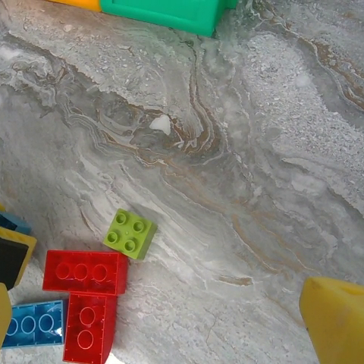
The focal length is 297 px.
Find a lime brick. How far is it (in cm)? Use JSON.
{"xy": [130, 233], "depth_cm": 23.4}
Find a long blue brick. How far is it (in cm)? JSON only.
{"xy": [33, 324], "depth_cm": 23.3}
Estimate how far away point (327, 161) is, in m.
0.229
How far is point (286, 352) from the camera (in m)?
0.201
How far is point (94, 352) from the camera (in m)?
0.214
